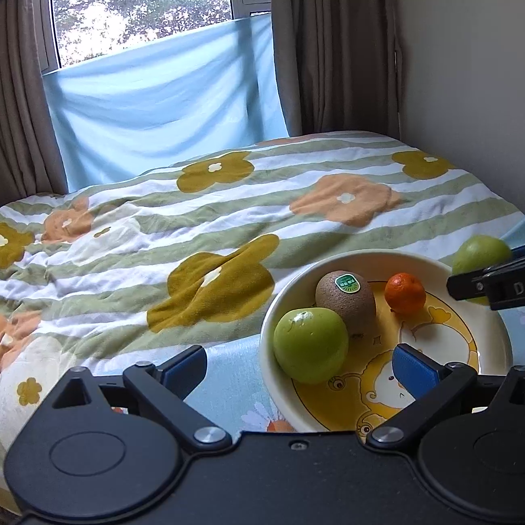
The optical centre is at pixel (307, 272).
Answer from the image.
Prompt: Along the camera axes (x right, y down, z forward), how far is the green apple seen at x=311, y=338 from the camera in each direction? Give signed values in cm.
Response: 0.9, 3.9, 20.2

